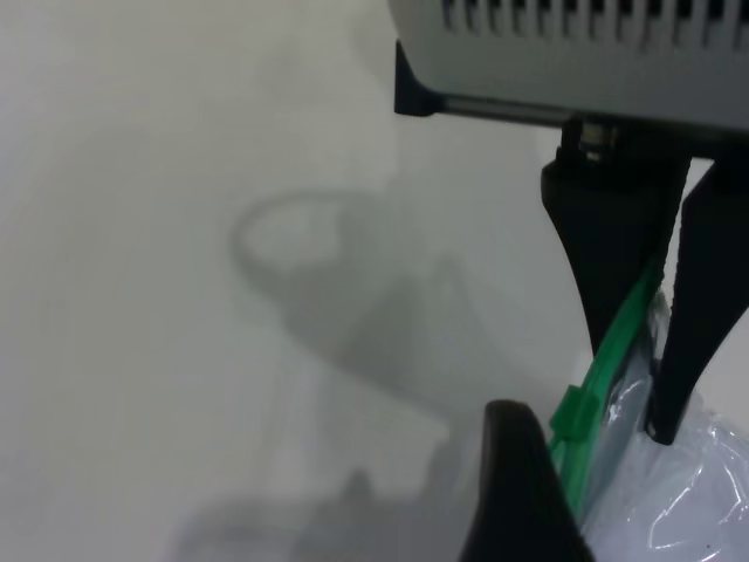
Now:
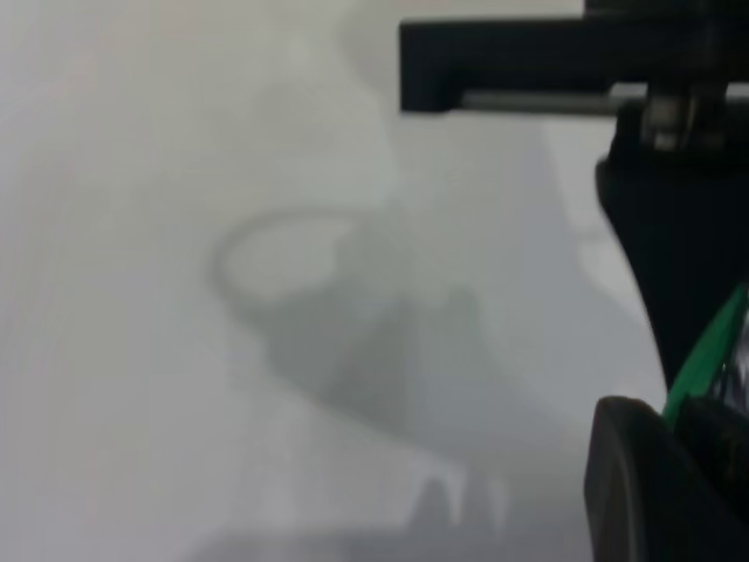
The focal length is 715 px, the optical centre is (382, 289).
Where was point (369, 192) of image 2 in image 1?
[369, 176]
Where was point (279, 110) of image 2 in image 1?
[287, 101]
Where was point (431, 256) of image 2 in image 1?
[425, 233]
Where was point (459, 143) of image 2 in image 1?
[450, 130]
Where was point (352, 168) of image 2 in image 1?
[354, 153]
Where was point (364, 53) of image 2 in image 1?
[364, 47]
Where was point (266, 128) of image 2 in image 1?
[276, 117]
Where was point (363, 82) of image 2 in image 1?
[363, 74]
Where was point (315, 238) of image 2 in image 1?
[322, 217]
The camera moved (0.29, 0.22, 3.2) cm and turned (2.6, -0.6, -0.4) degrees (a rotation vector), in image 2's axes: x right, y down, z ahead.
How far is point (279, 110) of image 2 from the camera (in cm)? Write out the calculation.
Same point in image 1: (287, 101)
Lens distortion: small
Without the rotation = (287, 101) rotated by (-2.6, 0.6, 0.4) degrees = (297, 135)
Parallax in y = 135 - 110 = 25 px
Pixels from centre = 135 - 289 = -154 px
Depth = (focal length * move down - pixels from centre * move ahead) / parallax = (715 * 0.22 - (-154) * 3.2) / 25 = (157.3 - (-492.8)) / 25 = 650.1 / 25 = 26.0 cm
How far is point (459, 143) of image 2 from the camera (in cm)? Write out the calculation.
Same point in image 1: (450, 130)
Lens distortion: small
Without the rotation = (450, 130) rotated by (-2.6, 0.6, 0.4) degrees = (458, 164)
Parallax in y = 164 - 143 = 21 px
Pixels from centre = 164 - 289 = -125 px
Depth = (focal length * move down - pixels from centre * move ahead) / parallax = (715 * 0.22 - (-125) * 3.2) / 21 = (157.3 - (-400)) / 21 = 557.3 / 21 = 26.5 cm
